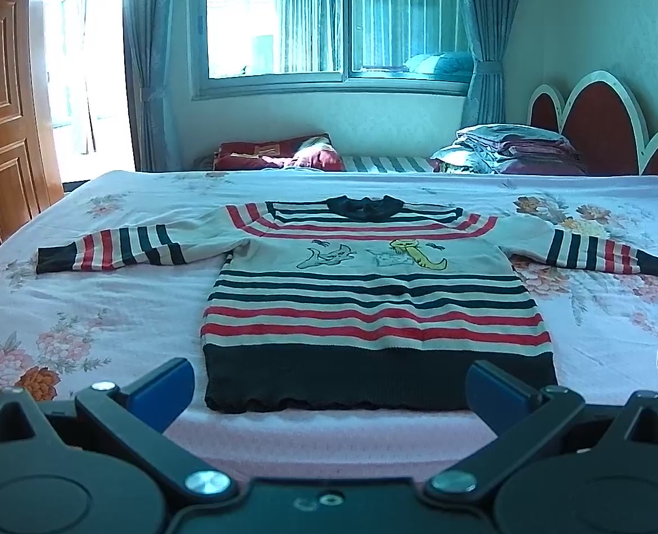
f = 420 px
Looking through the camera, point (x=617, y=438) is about 0.06 m away.
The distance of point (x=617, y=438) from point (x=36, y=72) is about 3.14 m.
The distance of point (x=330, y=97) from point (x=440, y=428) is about 2.21 m.
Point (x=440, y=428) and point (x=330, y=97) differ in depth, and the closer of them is point (x=440, y=428).
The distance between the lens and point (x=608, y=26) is 1.46 m.
